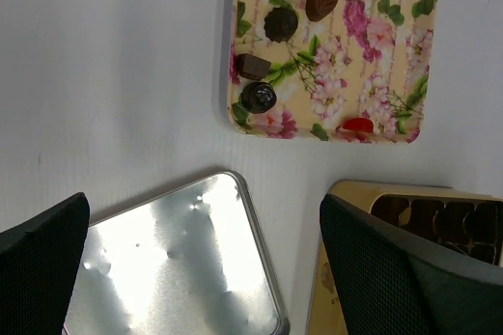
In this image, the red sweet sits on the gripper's right.
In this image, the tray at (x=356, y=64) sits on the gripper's right.
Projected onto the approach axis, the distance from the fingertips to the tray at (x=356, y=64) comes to 21.5 cm.
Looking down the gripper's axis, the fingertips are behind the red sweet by 17.2 cm.
